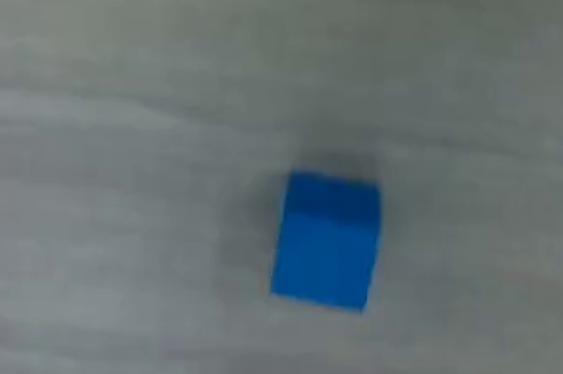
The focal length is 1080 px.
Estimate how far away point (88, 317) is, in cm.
32.2
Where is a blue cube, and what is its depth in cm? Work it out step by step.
Pixel: (332, 214)
Edges: (318, 302), (338, 179)
Size in pixels = √((338 − 318)² + (302 − 179)²) = 125 px
Actual size ≈ 3.4 cm
Distance from the camera = focal length × actual size / size in pixels = 1080 × 3.4 / 125 = 29.4 cm
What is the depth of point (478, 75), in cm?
28.5
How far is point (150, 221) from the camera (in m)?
0.309
